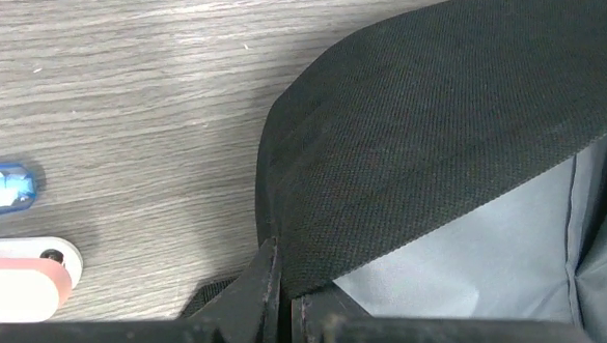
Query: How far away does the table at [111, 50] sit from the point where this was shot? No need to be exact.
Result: about 20 cm
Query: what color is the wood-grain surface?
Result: it's a greyish brown.
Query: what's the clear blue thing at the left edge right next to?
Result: it's next to a white and pink object with rounded corners.
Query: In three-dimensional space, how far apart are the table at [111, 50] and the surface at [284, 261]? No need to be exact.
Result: about 14 cm
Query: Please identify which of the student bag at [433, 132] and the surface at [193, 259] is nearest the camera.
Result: the student bag at [433, 132]
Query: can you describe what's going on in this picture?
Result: it's a close-up looking down at a wood-grain surface. a big piece of black fabric with a smooth grey part fills the right side, and a couple of small objects are partly visible on the left. dark gripper parts show at the bottom.
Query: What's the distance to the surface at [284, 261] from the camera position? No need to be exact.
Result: about 11 cm
